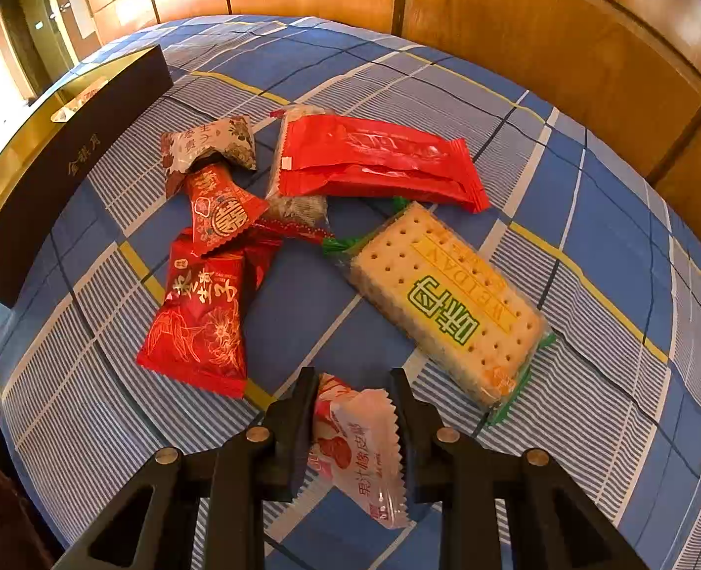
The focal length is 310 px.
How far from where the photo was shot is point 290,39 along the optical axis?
0.265m

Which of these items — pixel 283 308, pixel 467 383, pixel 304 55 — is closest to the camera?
pixel 467 383

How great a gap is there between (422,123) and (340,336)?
16.5 centimetres

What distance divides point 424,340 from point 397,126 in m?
0.126

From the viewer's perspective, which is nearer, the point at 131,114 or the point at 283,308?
the point at 283,308

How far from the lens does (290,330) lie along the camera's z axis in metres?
0.130

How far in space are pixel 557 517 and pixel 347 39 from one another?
15.83 inches

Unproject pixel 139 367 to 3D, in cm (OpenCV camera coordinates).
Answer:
(-10.1, 3.8, 11.6)

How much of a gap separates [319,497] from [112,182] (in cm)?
24.2

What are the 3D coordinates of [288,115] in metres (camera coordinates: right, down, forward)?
(-0.038, -0.104, 0.164)

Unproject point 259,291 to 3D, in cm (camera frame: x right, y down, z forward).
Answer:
(-4.2, 0.3, 13.7)

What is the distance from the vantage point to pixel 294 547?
0.087 meters

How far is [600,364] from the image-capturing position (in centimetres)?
12.4

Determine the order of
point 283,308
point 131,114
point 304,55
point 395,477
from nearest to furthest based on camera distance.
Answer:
point 395,477, point 283,308, point 131,114, point 304,55

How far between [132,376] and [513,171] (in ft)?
0.849

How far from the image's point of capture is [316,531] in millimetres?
91

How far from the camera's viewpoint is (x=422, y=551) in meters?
0.087

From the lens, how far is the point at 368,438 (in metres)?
0.082

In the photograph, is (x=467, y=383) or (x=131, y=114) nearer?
(x=467, y=383)

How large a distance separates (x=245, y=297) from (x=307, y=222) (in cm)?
4.5

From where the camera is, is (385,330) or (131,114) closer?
(385,330)

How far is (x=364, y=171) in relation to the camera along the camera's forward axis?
140 millimetres

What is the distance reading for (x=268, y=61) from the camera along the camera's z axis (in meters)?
0.236
